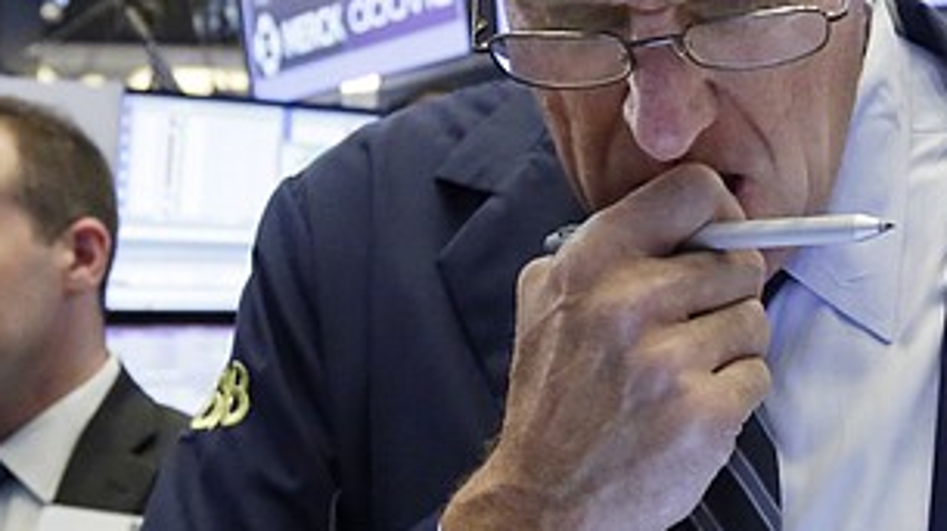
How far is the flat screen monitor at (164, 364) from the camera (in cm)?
353.7
